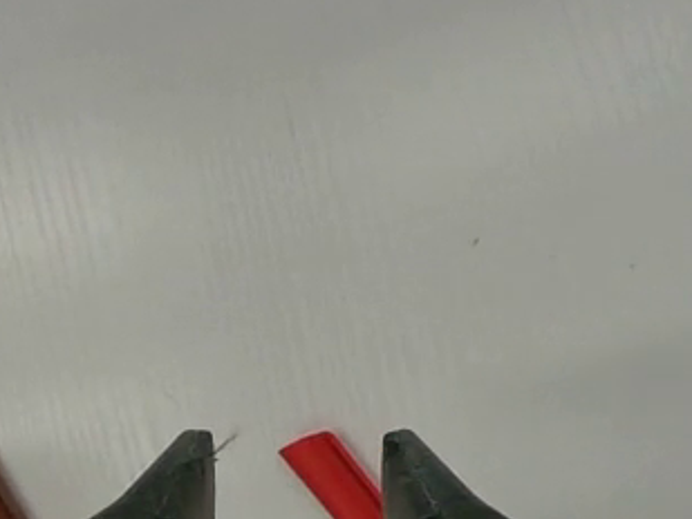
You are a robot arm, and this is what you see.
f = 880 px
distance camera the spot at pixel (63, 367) 25.4 cm
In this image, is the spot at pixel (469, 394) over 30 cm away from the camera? nope
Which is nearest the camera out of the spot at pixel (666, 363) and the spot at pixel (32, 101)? the spot at pixel (666, 363)
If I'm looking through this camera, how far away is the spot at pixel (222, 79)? 25.9 cm
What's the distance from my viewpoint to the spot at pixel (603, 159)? 24.0 cm
